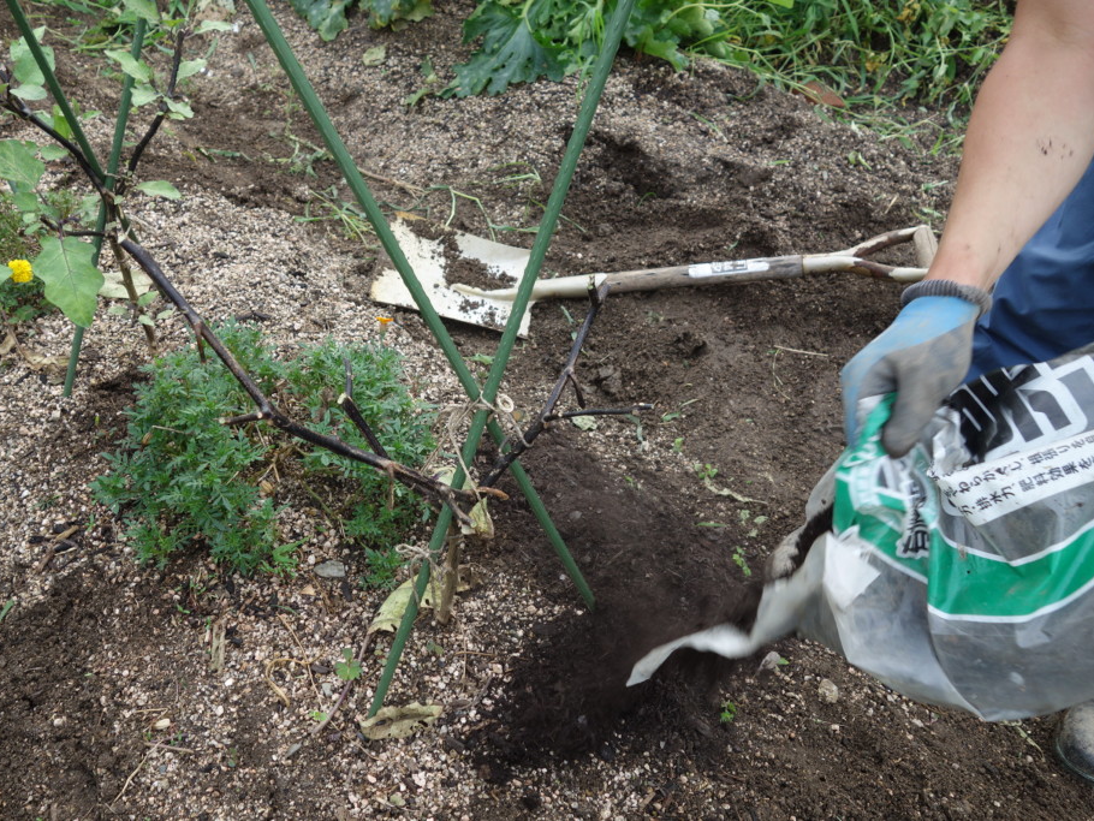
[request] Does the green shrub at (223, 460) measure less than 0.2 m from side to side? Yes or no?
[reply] No.
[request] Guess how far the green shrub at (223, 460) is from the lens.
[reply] 1.30 m.
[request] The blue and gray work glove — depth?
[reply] 1.01 m.
